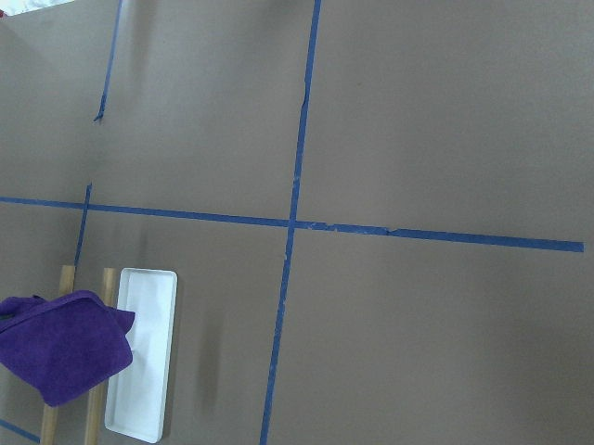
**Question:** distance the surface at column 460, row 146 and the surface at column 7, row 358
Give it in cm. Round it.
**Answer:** approx 55 centimeters

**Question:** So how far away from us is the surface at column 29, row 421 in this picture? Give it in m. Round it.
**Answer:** Looks like 0.74 meters.

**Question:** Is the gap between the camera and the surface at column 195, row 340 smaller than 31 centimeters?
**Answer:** nope

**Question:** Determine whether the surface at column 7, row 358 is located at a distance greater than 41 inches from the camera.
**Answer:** nope

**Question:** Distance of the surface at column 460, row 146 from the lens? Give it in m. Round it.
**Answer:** It's 0.49 meters away.

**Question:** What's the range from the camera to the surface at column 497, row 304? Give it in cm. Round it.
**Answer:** Depth: 45 centimeters.

